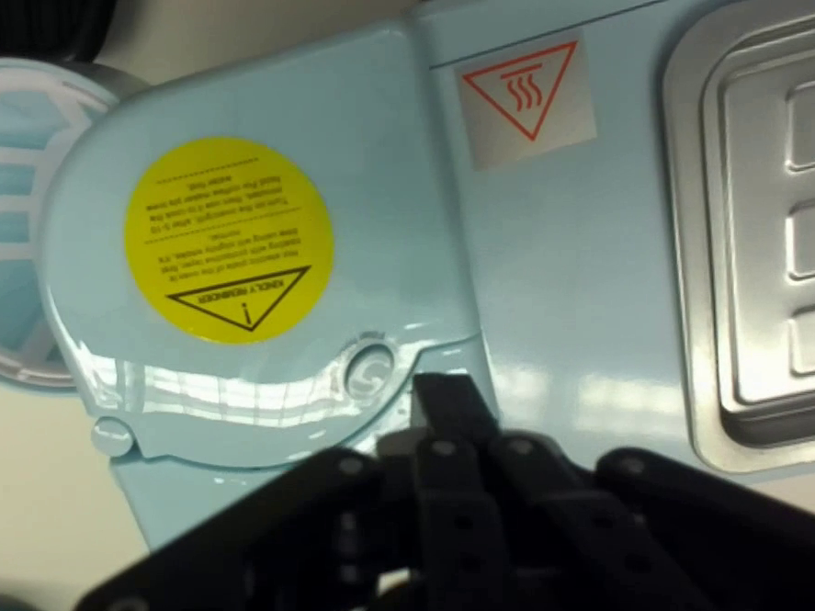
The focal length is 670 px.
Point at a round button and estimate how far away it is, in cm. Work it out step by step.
Position in the image: (370, 371)
Edges: (350, 396), (388, 350)
Size in pixels = √((388 − 350)² + (396 − 350)²) = 60 px
True size ≈ 2.0 cm
Distance from the camera = focal length × true size / size in pixels = 670 × 2.0 / 60 = 22.3 cm
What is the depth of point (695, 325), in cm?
21.1
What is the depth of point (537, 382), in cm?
22.2
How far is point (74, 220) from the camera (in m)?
0.207
